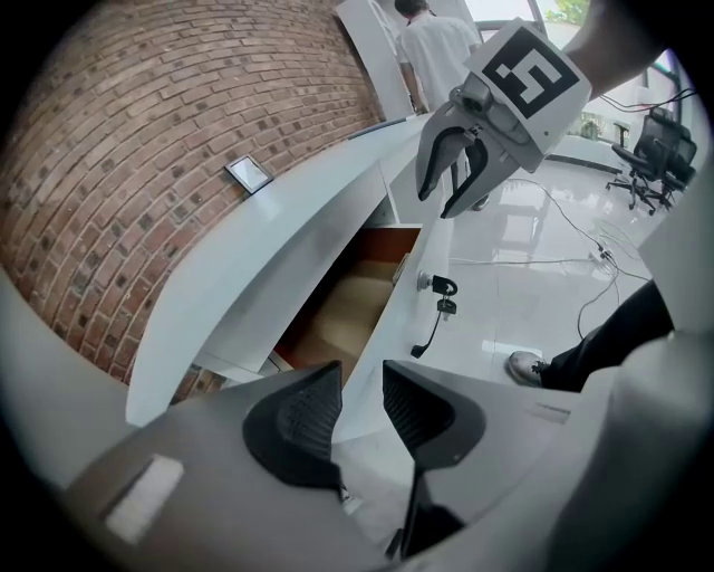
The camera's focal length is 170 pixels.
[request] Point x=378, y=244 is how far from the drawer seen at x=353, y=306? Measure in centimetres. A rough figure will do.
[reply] 14 cm
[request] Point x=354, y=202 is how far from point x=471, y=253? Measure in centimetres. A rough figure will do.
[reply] 90 cm
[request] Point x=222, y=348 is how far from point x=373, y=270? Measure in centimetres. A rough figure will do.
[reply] 32 cm
